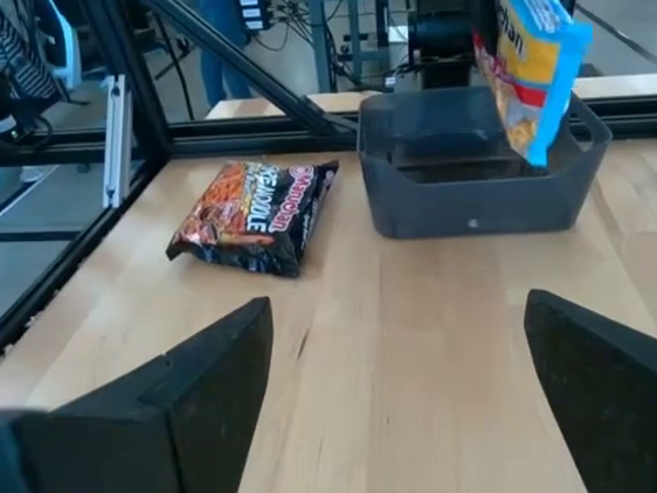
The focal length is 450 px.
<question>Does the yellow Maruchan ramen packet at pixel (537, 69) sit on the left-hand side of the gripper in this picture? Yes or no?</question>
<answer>No</answer>
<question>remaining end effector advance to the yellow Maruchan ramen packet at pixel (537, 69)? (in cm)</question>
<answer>I'd say 19.5 centimeters.</answer>
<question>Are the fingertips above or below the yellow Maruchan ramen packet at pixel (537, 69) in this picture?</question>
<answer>The fingertips appear below the yellow Maruchan ramen packet at pixel (537, 69) in the picture.</answer>
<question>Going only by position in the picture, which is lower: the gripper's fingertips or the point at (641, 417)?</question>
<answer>The point at (641, 417) is lower in the picture.</answer>
